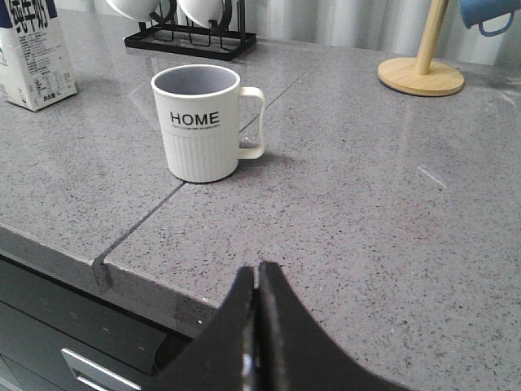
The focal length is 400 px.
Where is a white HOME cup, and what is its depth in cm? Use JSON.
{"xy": [198, 97], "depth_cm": 34.3}
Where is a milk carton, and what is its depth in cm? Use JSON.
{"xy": [37, 77], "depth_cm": 52.4}
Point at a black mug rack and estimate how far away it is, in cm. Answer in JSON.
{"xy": [164, 34], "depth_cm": 80.4}
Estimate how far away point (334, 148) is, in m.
0.462
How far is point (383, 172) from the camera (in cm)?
42.2
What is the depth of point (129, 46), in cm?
75.9
